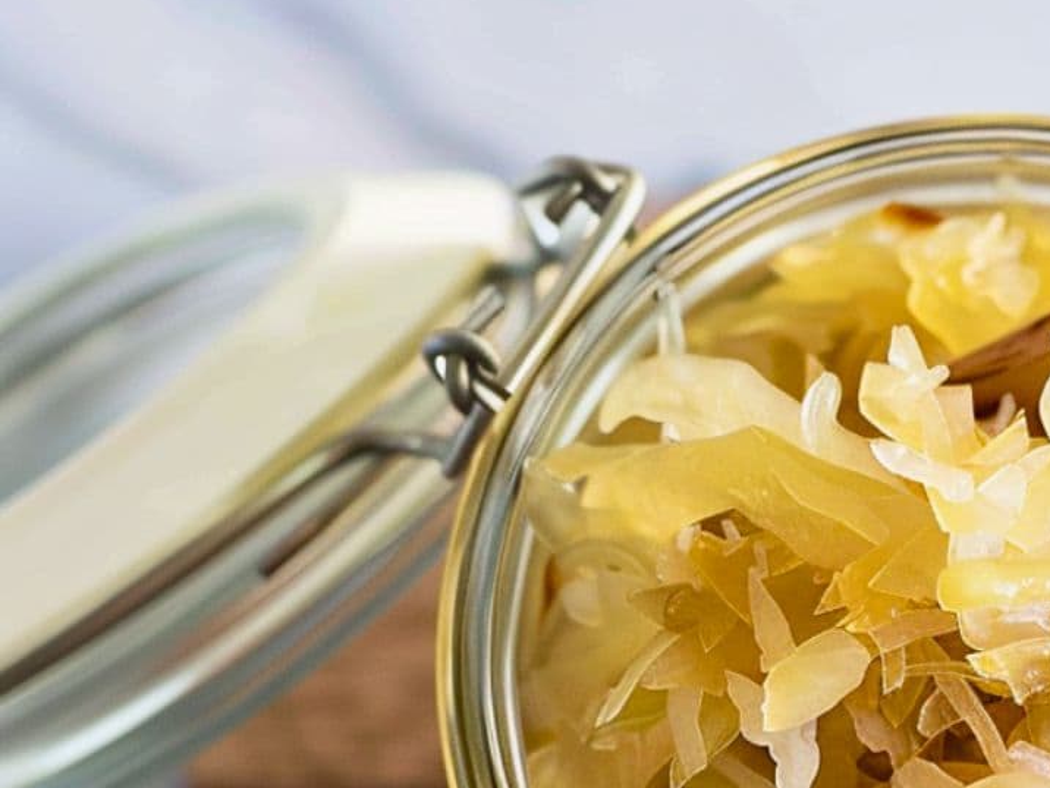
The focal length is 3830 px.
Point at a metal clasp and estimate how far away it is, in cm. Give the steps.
Pixel: (547, 316)
Edges: (423, 457), (616, 166)
Size in the image = √((616 - 423)² + (457 - 166)²) = 349 px
Actual size ≈ 3.5 cm
Depth = focal length · actual size / size in the image = 3830 · 3.5 / 349 = 38.4 cm
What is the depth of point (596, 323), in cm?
36.9
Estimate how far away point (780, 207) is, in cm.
37.4
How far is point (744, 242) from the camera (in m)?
0.38
